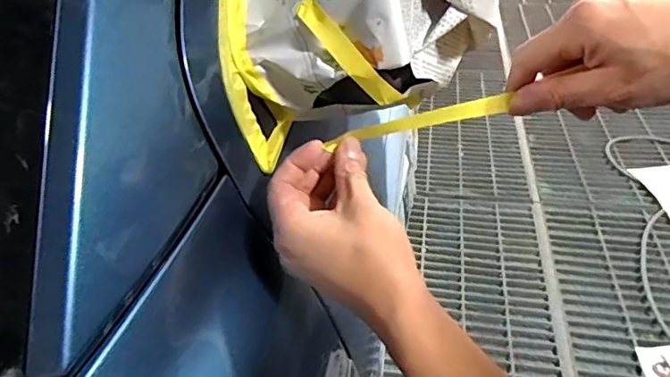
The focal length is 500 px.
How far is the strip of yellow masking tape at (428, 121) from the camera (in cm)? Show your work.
Opposite edges: (324, 145), (509, 101)
True size ≈ 12.8 cm
Apparent size = √((509 − 324)² + (145 − 101)²) = 190 px
Depth = focal length × true size / apparent size = 500 × 12.8 / 190 = 33.7 cm
